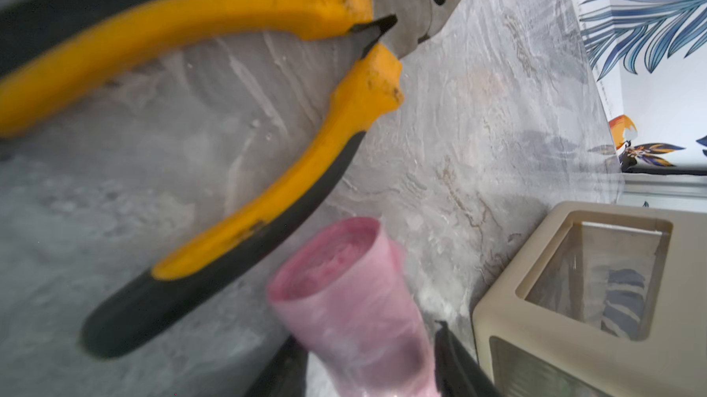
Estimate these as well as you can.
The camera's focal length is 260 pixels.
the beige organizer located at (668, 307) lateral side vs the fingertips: Right.
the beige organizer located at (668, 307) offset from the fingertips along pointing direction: 1.1 inches.
